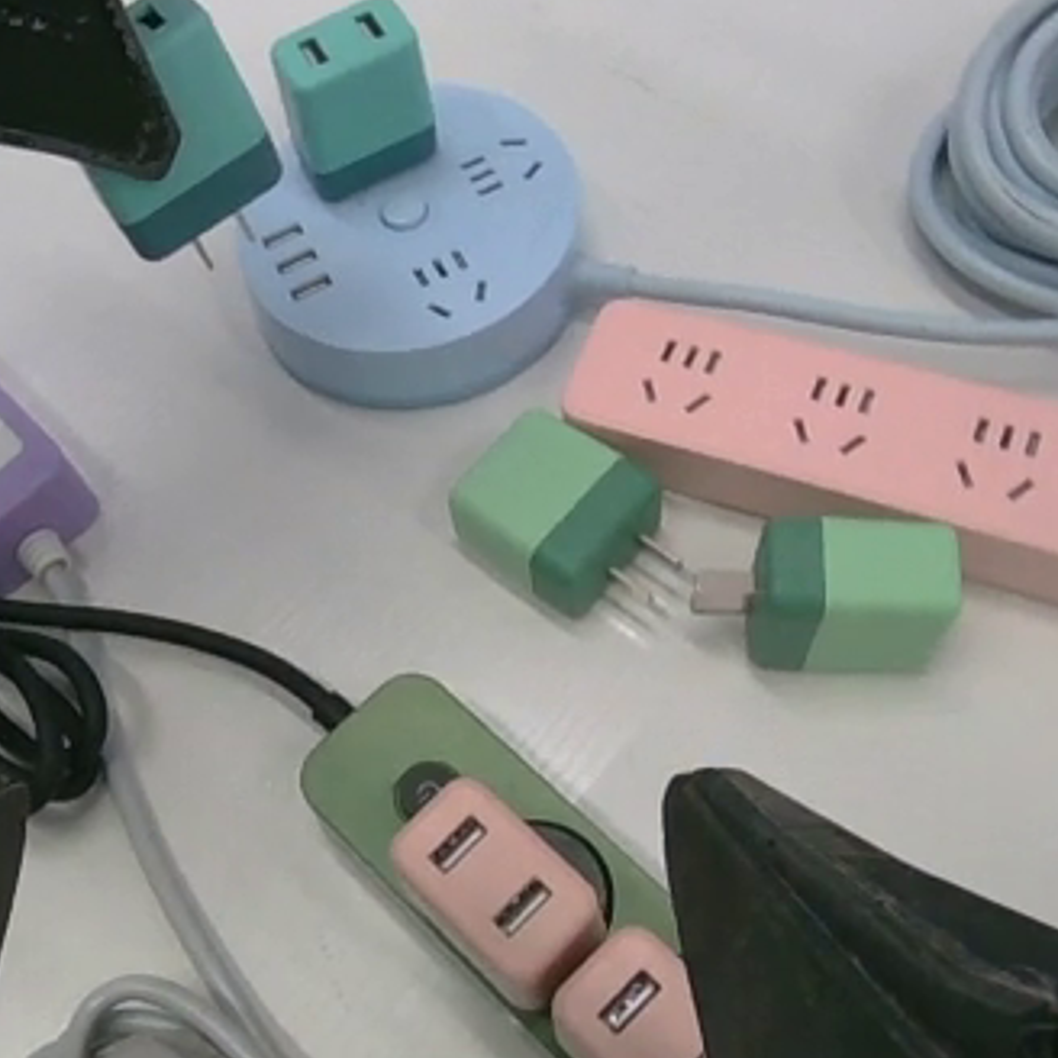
**Question:** If this photo were printed across a two-page spread, which page would the teal plug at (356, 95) be on, right or left?
**Answer:** left

**Question:** If a crop mistakenly cut the teal plug out of the photo, which half was removed, left or right?
**Answer:** left

